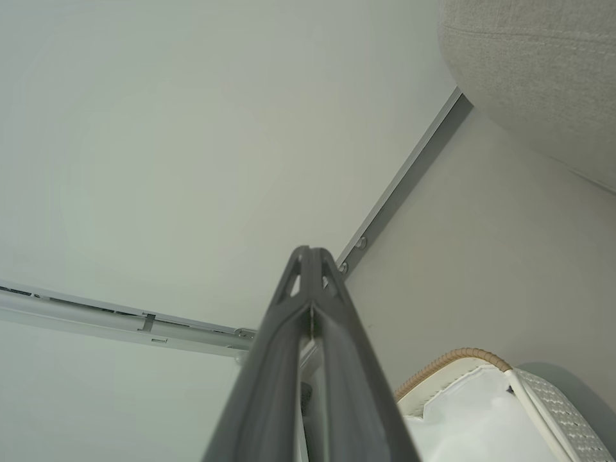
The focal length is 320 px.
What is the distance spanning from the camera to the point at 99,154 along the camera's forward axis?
1.911 feet

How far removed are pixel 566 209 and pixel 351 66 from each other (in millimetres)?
419

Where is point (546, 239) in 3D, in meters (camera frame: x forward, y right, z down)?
(0.470, 0.355, 0.013)

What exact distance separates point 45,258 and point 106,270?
0.415ft

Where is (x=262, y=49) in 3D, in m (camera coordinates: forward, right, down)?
(0.540, -0.080, -0.317)

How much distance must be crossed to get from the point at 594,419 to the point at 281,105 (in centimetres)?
64.8

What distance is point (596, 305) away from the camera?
1.288 ft

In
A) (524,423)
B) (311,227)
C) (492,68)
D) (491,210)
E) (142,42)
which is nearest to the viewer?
(492,68)

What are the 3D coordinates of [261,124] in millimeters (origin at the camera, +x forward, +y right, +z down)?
(612, -91, -209)

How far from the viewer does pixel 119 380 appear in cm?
64.0

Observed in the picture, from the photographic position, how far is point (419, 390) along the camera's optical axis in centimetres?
43.1

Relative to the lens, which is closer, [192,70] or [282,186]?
[192,70]

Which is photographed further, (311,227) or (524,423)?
(311,227)

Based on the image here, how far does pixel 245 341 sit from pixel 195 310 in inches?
6.86

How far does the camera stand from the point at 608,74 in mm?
173

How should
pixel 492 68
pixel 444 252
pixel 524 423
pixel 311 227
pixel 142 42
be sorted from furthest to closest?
pixel 311 227 > pixel 444 252 > pixel 142 42 > pixel 524 423 > pixel 492 68

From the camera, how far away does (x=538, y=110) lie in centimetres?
25.0

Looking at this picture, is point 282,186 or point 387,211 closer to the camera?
point 282,186

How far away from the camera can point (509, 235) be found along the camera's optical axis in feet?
1.720

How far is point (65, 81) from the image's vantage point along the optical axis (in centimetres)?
50.0

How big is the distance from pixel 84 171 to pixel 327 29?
0.527m

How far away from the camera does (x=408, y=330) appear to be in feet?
2.152

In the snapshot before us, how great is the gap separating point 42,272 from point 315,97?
728 millimetres
